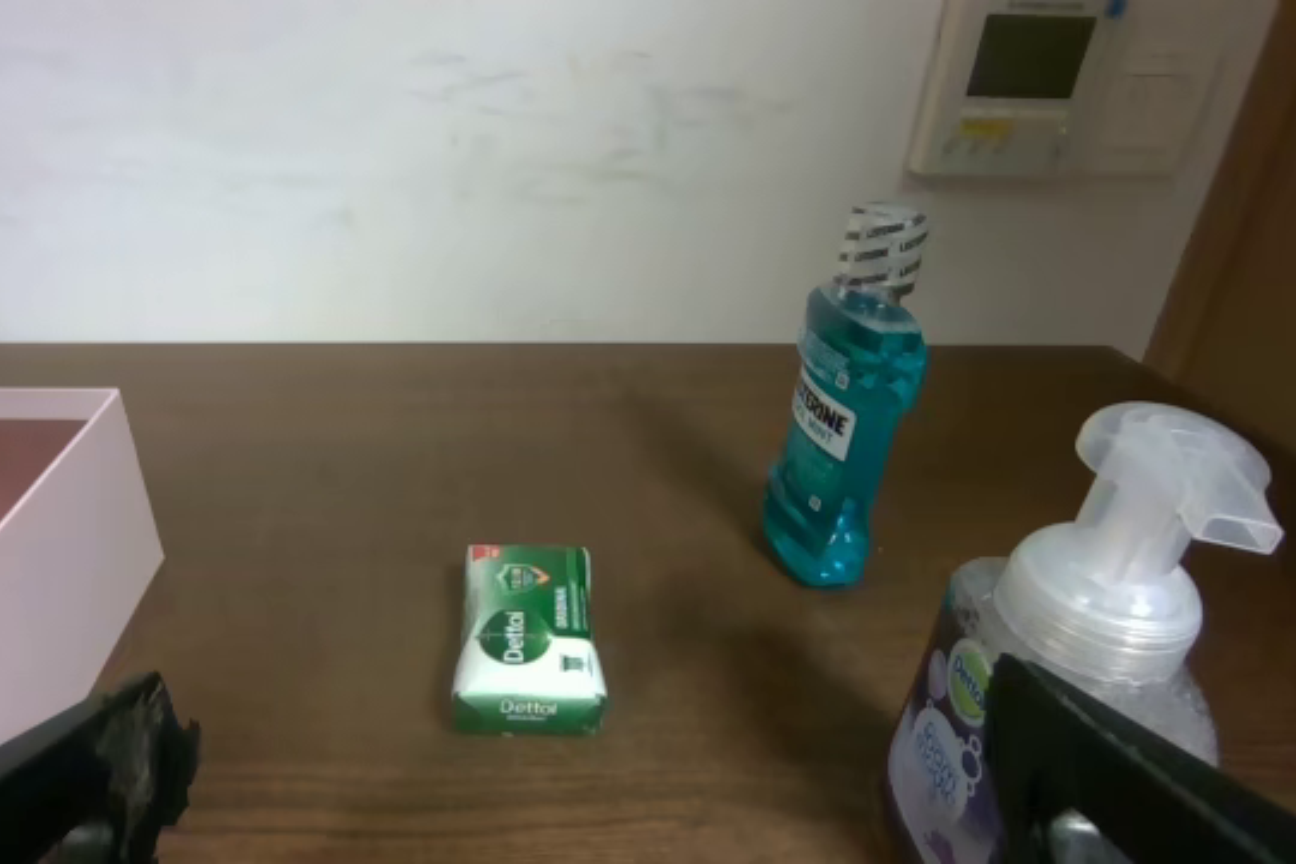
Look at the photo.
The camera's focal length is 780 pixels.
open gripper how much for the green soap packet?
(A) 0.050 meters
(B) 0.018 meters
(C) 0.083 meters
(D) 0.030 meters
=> A
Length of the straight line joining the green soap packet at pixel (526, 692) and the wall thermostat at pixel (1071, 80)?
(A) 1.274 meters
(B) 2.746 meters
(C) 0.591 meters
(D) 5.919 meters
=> C
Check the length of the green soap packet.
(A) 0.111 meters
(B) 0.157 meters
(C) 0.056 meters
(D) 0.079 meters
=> D
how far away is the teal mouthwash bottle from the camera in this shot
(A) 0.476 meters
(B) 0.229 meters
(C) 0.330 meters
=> C
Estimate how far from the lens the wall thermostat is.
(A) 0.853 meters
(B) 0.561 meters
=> B
